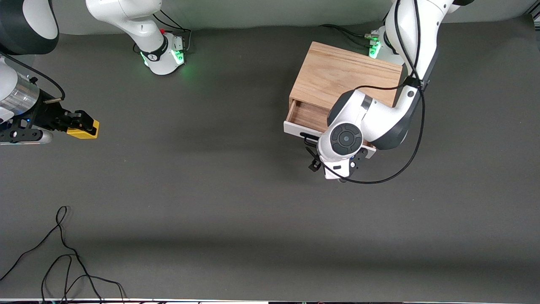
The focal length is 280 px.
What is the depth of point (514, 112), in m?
1.13
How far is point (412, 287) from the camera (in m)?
0.92
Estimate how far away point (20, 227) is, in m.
1.06
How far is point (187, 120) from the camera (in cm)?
117.9
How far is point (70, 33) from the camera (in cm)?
137.5
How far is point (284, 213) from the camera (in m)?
1.03
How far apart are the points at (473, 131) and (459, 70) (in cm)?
29.6
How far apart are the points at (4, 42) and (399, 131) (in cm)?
76.8
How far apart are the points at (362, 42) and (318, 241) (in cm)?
91.0
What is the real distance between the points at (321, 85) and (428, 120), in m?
0.51
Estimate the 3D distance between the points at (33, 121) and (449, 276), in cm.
126.4
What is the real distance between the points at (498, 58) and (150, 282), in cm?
169.4
